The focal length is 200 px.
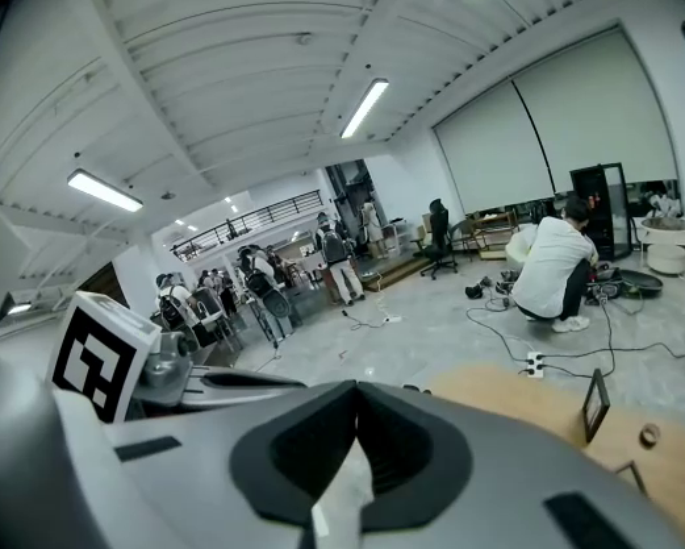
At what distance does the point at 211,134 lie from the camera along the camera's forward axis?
1.841m

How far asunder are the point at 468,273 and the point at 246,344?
12.730 feet

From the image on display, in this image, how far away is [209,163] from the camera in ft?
7.718

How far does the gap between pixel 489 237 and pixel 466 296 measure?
59.87 inches

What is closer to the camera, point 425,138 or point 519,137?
point 519,137

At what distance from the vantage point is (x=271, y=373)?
2.095 metres

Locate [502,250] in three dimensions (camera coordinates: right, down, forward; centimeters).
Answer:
(238.4, -39.5, 242.9)

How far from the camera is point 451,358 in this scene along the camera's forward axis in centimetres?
122.9

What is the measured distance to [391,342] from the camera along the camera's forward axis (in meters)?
1.766

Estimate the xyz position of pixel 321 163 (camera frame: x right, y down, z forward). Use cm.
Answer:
(-42.2, -209.2, 354.3)

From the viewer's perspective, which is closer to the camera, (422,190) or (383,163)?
(422,190)

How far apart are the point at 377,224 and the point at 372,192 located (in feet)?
4.222

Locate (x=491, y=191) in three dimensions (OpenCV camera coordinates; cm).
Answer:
(244.3, -144.1, 268.9)

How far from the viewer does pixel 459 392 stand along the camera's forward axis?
1.731 ft

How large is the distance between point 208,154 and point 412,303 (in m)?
3.265

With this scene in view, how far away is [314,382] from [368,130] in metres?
4.088

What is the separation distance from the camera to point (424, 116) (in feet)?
9.763

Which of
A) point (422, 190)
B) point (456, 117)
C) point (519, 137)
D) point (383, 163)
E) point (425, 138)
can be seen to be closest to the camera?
point (519, 137)

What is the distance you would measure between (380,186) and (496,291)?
4106 mm

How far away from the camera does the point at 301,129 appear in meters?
2.576

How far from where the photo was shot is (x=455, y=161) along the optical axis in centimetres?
304.8

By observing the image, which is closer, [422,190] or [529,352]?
[529,352]

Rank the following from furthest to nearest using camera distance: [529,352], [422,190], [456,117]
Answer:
[422,190]
[456,117]
[529,352]
